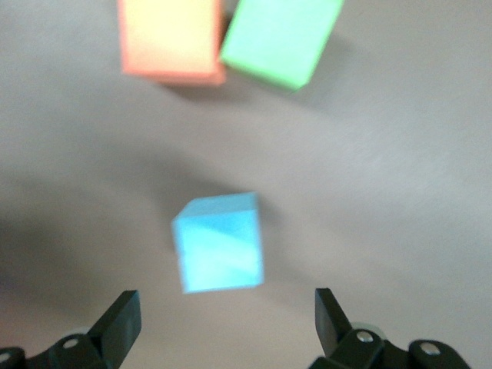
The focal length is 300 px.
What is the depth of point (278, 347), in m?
0.31
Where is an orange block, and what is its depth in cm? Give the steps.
Pixel: (170, 38)
Edge pixels: (121, 42), (220, 42)
Size in pixels = 220 − 121 = 99 px
Physical size ≈ 6.6 cm
Distance = focal length × physical size / size in pixels = 300 × 6.6 / 99 = 20.0 cm
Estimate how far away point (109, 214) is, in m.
0.28
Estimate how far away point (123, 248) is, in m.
0.29
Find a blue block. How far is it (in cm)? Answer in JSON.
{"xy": [216, 230], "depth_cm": 20.2}
